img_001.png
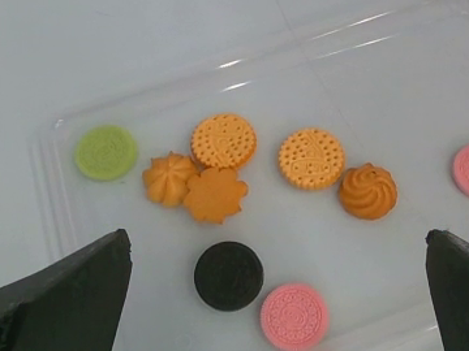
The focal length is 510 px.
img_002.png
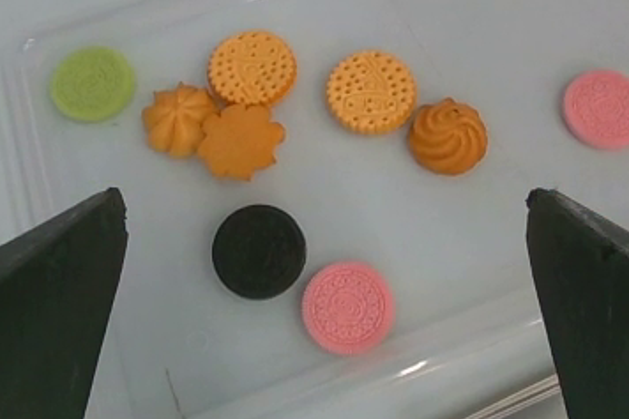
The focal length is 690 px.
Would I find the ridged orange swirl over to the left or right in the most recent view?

Right

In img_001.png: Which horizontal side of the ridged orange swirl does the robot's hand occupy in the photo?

Left

